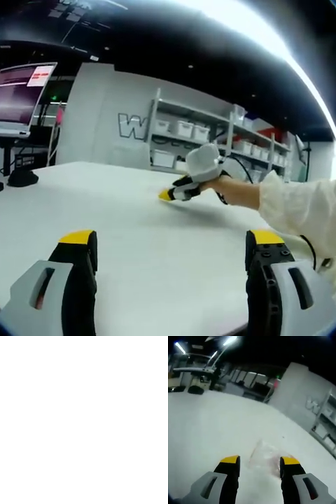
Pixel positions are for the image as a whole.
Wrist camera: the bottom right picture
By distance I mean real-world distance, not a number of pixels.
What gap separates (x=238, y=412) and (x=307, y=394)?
265.8 cm

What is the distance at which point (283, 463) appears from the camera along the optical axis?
0.252 ft

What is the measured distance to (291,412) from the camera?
2297mm

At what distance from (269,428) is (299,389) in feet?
8.56

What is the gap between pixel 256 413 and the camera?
0.41 meters

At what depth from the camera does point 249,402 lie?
1.840 feet

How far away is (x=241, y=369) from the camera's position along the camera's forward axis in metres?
3.83

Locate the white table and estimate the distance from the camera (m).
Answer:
(193, 427), 0.134 m

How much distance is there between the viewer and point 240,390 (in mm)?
2018

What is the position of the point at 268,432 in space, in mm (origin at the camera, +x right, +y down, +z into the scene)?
(63, 47, 271)

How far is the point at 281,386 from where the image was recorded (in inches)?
95.32

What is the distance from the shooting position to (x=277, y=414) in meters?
0.68

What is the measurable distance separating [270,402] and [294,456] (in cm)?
270.7

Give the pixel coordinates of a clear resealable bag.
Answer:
[264,456]

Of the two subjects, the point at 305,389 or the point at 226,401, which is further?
the point at 305,389

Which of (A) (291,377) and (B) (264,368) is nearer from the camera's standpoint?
(A) (291,377)

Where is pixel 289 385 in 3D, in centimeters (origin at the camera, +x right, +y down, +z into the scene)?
(132.5, -126.1, 223.8)

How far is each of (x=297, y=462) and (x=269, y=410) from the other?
581mm

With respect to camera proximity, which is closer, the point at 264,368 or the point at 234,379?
the point at 264,368
